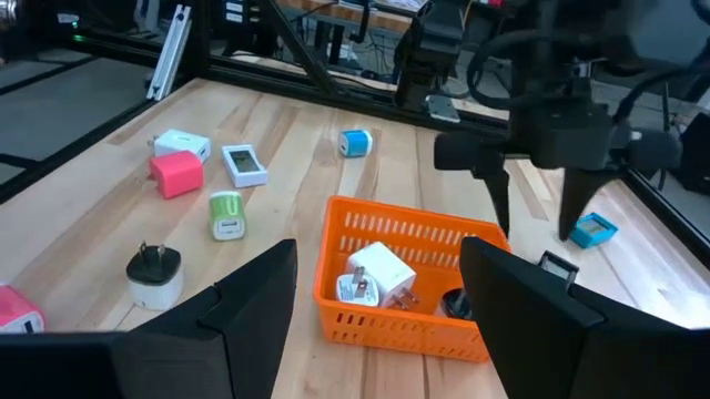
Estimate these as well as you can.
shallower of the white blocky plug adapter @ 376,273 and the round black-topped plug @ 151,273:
the round black-topped plug
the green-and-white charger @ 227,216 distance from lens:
30.9 cm
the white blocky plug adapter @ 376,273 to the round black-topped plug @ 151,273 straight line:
16.0 cm
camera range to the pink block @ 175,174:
33.9 cm
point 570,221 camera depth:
32.7 cm
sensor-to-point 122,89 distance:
228.6 cm
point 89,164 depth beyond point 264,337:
29.1 cm
